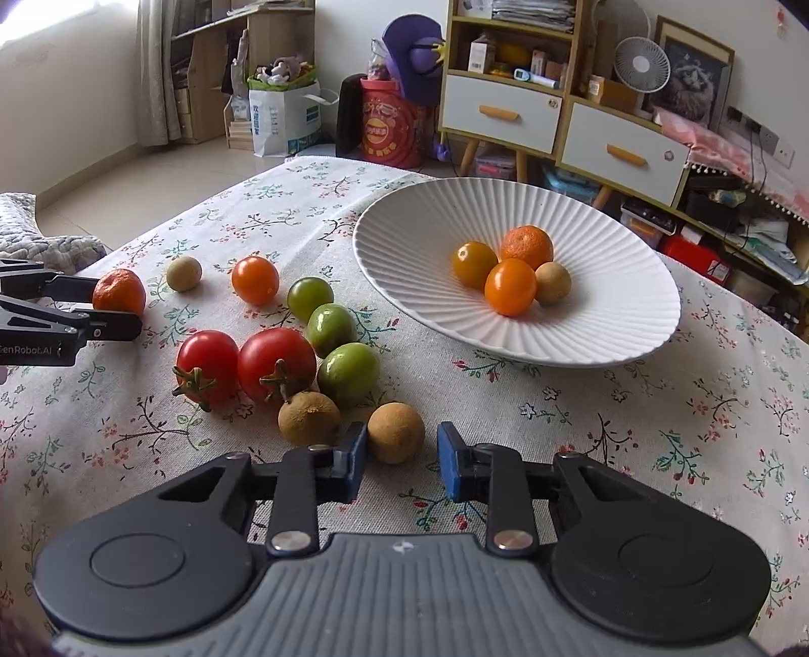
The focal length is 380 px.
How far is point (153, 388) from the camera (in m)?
0.180
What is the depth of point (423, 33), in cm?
95.7
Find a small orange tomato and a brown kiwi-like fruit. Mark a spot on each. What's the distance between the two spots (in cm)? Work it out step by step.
Small orange tomato: at (509, 290), depth ≈ 20.3 cm
Brown kiwi-like fruit: at (310, 416), depth ≈ 14.9 cm
Offset in the image plane ≈ 11.4 cm
Depth offset = 20.3 - 14.9 = 5.4 cm
Total distance = √(offset in the image plane² + depth offset²) = √(11.4² + 5.4²) = 12.6 cm
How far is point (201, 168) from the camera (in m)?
1.378
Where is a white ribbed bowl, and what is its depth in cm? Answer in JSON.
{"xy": [619, 313], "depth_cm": 19.9}
